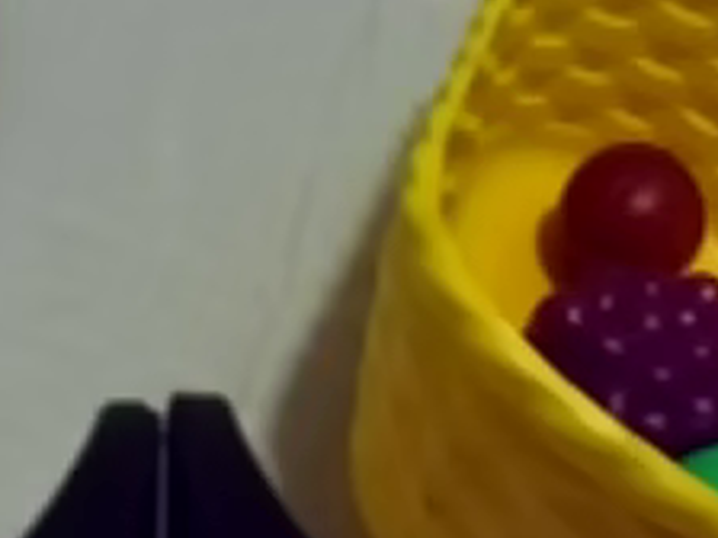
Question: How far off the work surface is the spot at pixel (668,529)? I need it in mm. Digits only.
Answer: 91

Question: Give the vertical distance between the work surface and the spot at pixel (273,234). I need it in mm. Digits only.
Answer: 0

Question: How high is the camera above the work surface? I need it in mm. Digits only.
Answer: 265

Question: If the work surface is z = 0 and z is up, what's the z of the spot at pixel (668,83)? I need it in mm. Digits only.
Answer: 43

